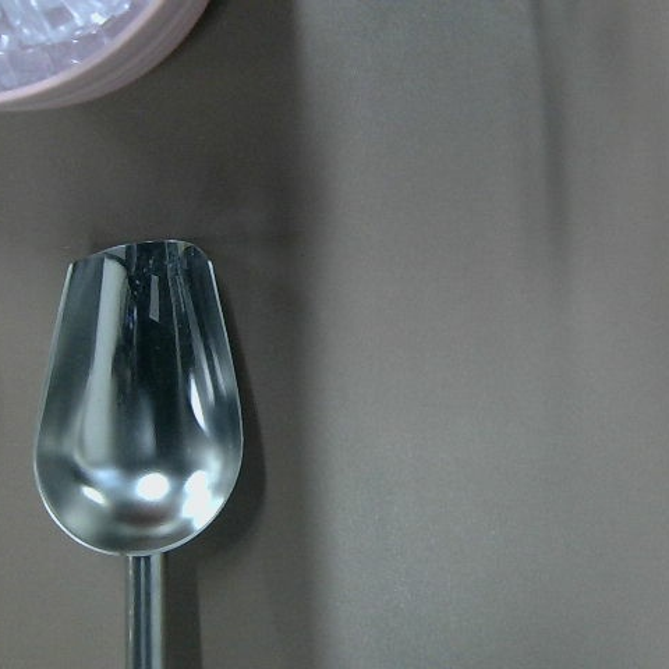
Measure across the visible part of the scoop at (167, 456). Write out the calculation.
Physical span ≈ 9.5 cm
Opposite edges: (38, 434), (239, 469)
Span in the image = √((239 − 38)² + (469 − 434)²) = 204 px
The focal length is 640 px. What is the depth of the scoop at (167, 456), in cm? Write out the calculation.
Depth = focal length × physical span ÷ span in the image = 640 × 9.5 ÷ 204 = 29.8 cm
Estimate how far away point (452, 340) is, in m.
0.328
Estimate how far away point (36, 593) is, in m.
0.345
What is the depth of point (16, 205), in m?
0.328
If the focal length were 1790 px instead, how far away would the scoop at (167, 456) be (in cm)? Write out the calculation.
Depth = focal length × physical span ÷ span in the image = 1790 × 9.5 ÷ 204 = 83.4 cm
